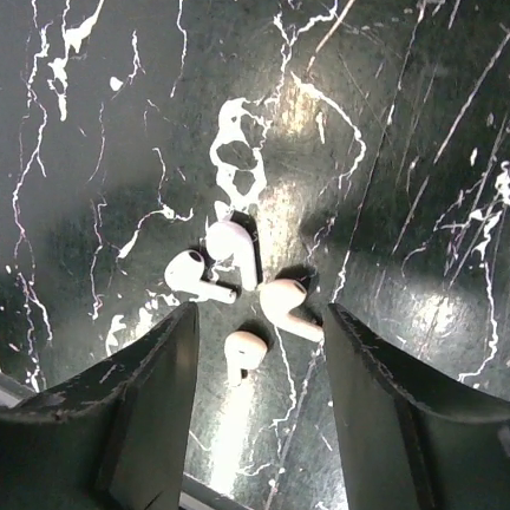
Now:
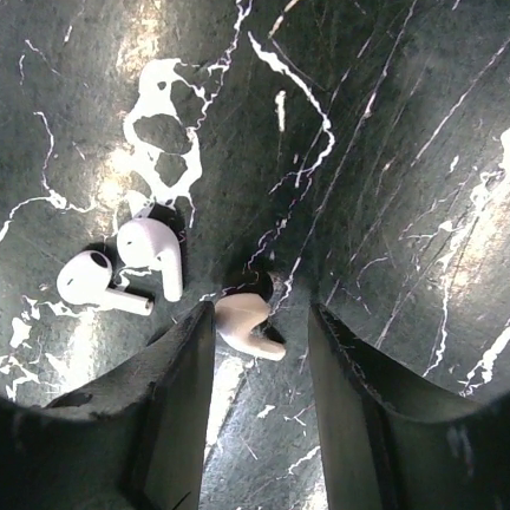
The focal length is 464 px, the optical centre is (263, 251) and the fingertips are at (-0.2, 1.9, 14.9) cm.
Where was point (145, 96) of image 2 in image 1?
[223, 128]
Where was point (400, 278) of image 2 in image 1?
[441, 267]
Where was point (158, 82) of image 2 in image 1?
[232, 117]
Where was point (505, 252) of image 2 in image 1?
out of view
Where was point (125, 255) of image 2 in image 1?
[210, 250]
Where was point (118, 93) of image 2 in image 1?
[205, 129]
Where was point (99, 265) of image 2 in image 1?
[195, 260]
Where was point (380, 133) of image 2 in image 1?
[403, 137]
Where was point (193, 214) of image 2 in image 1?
[262, 217]
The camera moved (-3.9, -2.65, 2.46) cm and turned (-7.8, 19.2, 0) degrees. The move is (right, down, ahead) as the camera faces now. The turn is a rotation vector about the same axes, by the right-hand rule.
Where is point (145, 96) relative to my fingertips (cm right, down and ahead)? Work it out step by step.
In image 1: (223, 128)
Lens distortion: small
Without the rotation = (223, 128) rotated by (7.8, -19.2, 0) degrees = (48, 41)
Shift in x = 48 − 145 = -97 px
Pixels from centre = 48 − 263 = -215 px
Depth = (focal length × move right − pixels from centre × move ahead) ÷ shift = (464 × (-3.9) − (-215) × 2.46) ÷ (-97) = (-1809.6 − (-528.9)) ÷ (-97) = -1280.7 ÷ (-97) = 13.2 cm
Right of the camera = (x − centre x) × depth ÷ focal length = (145 − 263) × 13.2 ÷ 464 = -3.4 cm
Down from the camera = (y − centre y) × depth ÷ focal length = (96 − 251) × 13.2 ÷ 464 = -4.4 cm
Offset = (right, down, depth) − fingertips = (-3.4, -4.4, 13.2) − (-0.2, 1.9, 14.9) = (-3.2, -6.3, -1.7) cm
Between the fingers? no
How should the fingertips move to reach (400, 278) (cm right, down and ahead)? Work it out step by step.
In image 1: (441, 267)
Lens distortion: small
Without the rotation = (441, 267) rotated by (7.8, -19.2, 0) degrees = (278, 204)
Shift in x = 278 − 400 = -122 px
Pixels from centre = 278 − 263 = 15 px
Depth = (focal length × move right − pixels from centre × move ahead) ÷ shift = (464 × (-3.9) − 15 × 2.46) ÷ (-122) = (-1809.6 − 36.9) ÷ (-122) = -1846.5 ÷ (-122) = 15.1 cm
Right of the camera = (x − centre x) × depth ÷ focal length = (400 − 263) × 15.1 ÷ 464 = 4.5 cm
Down from the camera = (y − centre y) × depth ÷ focal length = (278 − 251) × 15.1 ÷ 464 = 0.9 cm
Offset = (right, down, depth) − fingertips = (4.5, 0.9, 15.1) − (-0.2, 1.9, 14.9) = (4.7, -1.0, 0.2) cm
Between the fingers? maybe
